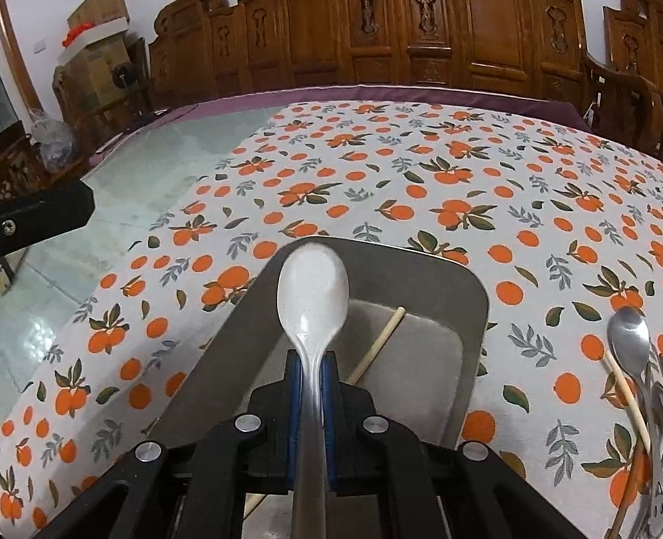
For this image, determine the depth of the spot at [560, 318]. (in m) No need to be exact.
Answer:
0.18 m, roughly.
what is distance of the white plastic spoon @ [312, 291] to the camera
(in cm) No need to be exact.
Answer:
About 13 cm.
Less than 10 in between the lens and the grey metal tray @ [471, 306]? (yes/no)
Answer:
Yes.
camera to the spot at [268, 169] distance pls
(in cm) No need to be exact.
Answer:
39 cm, roughly.
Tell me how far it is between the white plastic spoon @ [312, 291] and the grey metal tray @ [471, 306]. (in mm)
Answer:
approx 89 mm
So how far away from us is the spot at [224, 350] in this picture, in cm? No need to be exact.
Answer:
The camera is 16 cm from the spot at [224, 350].
